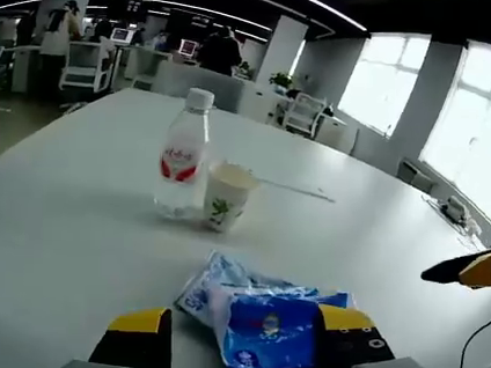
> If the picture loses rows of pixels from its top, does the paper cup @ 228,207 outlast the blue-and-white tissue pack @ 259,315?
no
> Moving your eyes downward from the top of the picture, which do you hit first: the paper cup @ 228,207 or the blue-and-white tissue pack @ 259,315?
the paper cup
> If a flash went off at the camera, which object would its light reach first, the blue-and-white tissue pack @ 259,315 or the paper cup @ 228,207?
the blue-and-white tissue pack
